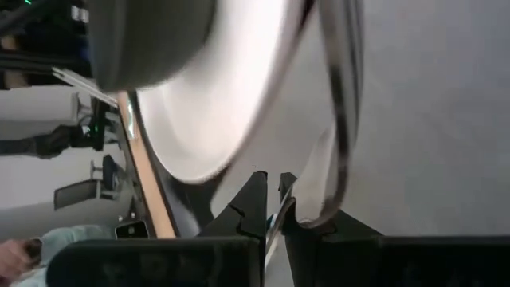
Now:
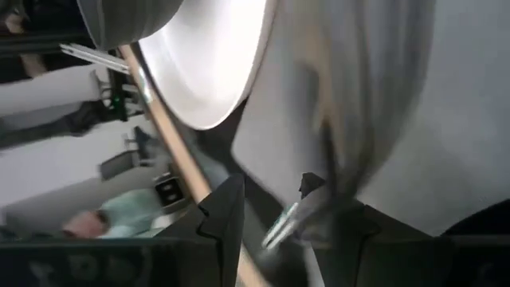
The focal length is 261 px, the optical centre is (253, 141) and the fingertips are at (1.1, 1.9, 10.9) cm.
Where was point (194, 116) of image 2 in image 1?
[176, 165]
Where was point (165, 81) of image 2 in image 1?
[153, 123]
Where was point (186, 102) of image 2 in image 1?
[170, 149]
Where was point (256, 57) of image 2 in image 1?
[250, 124]
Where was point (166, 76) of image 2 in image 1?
[155, 119]
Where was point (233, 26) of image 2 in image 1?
[232, 96]
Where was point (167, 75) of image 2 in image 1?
[157, 118]
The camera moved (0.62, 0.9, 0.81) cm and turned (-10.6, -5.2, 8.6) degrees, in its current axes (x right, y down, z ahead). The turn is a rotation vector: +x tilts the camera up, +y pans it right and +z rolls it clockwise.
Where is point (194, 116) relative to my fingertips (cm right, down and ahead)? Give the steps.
Same point in image 1: (176, 165)
Lens distortion: small
Without the rotation = (176, 165) rotated by (10.6, 5.2, -8.6) degrees = (202, 126)
Parallax in y = 126 - 116 = 10 px
Pixels from centre = 126 - 141 = -15 px
Depth = (focal length * move down - pixels from centre * move ahead) / parallax = (261 * 0.9 - (-15) * 0.81) / 10 = (234.9 - (-12.15)) / 10 = 247.05 / 10 = 24.7 cm
Right of the camera = (x - centre x) * depth / focal length = (194 - 253) * 24.7 / 261 = -5.6 cm
Down from the camera = (y - centre y) * depth / focal length = (116 - 141) * 24.7 / 261 = -2.4 cm
From the fingertips = (right, down, depth) - fingertips = (-5.6, -2.4, 24.7) - (1.1, 1.9, 10.9) = (-6.7, -4.3, 13.8) cm
Between the fingers? no
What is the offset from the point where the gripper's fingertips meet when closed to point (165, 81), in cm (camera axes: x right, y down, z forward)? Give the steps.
Same point in image 1: (153, 123)
Lens distortion: small
Without the rotation = (153, 123) rotated by (10.6, 5.2, -8.6) degrees = (172, 88)
Parallax in x = 172 - 165 = 7 px, too small to triangulate
Depth by eye ~ 27.6 cm
Right of the camera = (x - centre x) * depth / focal length = (165 - 253) * 27.6 / 261 = -9.3 cm
Down from the camera = (y - centre y) * depth / focal length = (81 - 141) * 27.6 / 261 = -6.3 cm
From the fingertips = (right, down, depth) - fingertips = (-9.3, -6.3, 27.6) - (1.1, 1.9, 10.9) = (-10.4, -8.2, 16.7) cm
Between the fingers? no
